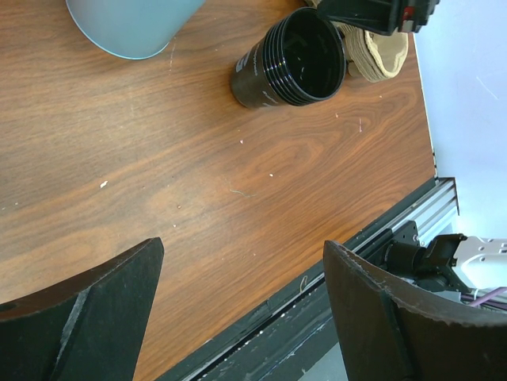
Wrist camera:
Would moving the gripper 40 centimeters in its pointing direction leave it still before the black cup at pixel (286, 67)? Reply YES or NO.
NO
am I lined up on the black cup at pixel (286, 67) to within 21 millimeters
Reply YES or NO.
NO
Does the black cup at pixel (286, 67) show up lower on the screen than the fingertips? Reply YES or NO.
NO
